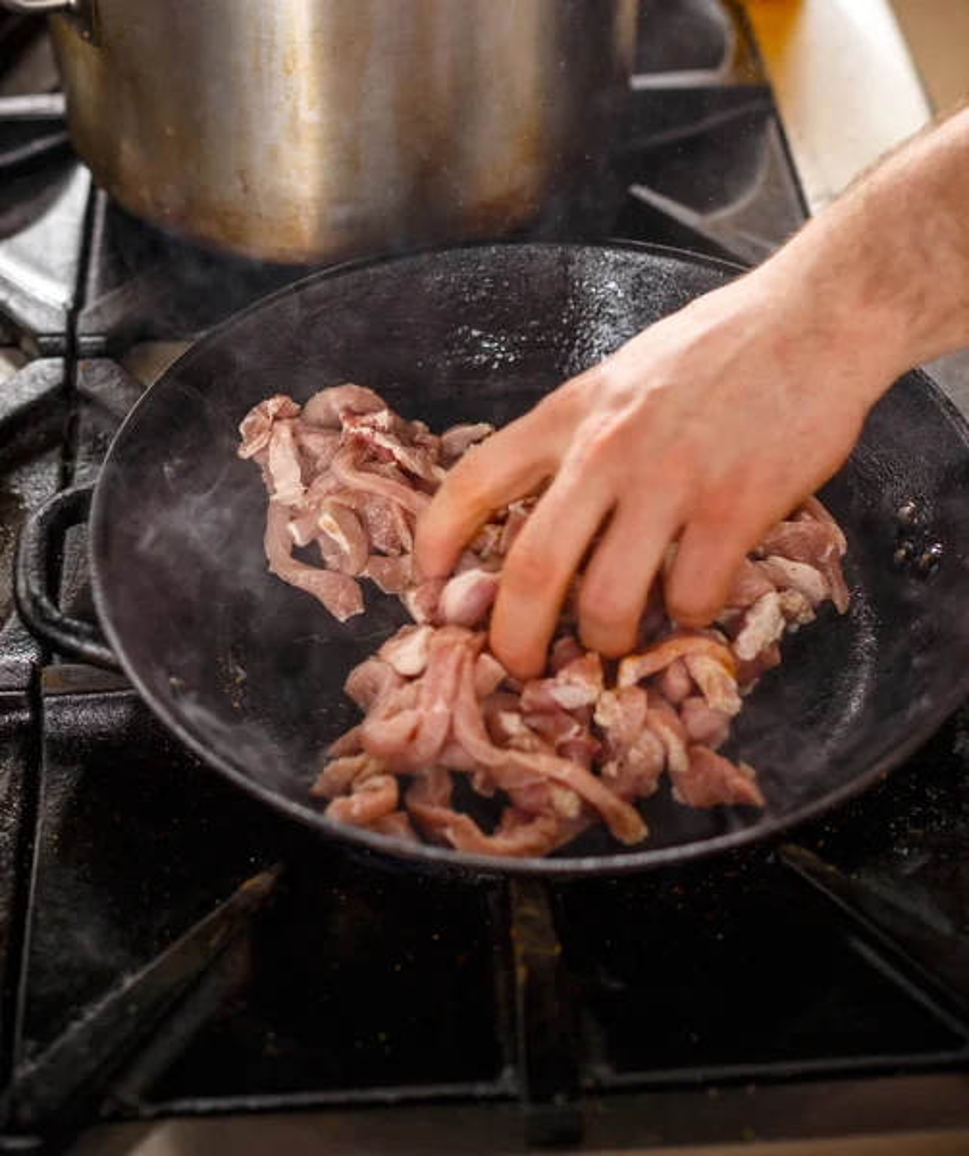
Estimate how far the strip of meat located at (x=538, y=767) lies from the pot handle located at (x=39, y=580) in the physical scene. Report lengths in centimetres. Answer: 19.7 cm
